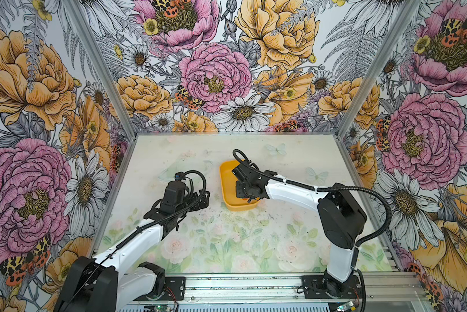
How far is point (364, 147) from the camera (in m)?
1.074
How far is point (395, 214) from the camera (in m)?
0.883
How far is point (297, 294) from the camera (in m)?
0.740
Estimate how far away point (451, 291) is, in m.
0.664
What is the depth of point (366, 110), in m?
1.056
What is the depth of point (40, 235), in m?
0.658
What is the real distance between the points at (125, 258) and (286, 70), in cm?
93.7
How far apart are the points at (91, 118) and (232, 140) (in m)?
0.677
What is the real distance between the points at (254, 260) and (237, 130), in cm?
70.6
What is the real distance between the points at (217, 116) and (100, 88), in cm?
56.1
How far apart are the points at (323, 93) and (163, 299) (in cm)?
110.6
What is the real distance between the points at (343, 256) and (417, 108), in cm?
60.2
